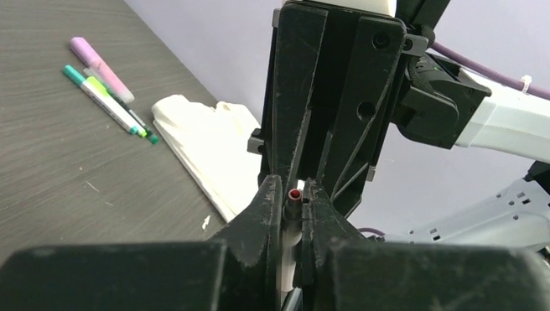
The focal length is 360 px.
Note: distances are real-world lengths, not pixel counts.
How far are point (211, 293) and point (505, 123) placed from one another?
327 millimetres

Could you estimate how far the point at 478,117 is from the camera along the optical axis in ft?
0.925

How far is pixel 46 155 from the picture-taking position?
15.46 inches

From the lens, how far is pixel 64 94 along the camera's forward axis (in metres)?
0.465

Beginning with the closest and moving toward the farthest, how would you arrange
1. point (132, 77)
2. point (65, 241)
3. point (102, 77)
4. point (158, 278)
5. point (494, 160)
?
point (158, 278), point (65, 241), point (102, 77), point (132, 77), point (494, 160)

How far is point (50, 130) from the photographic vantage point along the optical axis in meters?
0.415

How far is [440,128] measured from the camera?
0.874 feet

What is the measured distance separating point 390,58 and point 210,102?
0.596 metres

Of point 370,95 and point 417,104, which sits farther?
point 417,104

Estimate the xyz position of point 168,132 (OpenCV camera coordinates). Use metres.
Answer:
(-0.155, -0.034, 0.539)

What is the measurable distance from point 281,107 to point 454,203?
655 millimetres

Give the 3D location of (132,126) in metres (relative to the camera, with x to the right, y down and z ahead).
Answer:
(-0.192, -0.040, 0.501)

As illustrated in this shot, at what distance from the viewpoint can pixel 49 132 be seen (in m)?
0.413

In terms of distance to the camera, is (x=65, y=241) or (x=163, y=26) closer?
(x=65, y=241)

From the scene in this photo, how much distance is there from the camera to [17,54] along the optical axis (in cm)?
45.3

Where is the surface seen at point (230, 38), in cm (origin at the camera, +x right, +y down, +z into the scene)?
(-9.0, -23.8, 73.3)

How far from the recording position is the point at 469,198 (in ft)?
2.270

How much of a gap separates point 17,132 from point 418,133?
1.286ft

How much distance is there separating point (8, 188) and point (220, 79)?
0.480 m

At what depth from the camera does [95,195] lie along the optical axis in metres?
0.401

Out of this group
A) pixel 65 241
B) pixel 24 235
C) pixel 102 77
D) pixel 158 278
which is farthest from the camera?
pixel 102 77

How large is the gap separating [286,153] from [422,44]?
90 millimetres

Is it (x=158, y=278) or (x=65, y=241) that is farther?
(x=65, y=241)
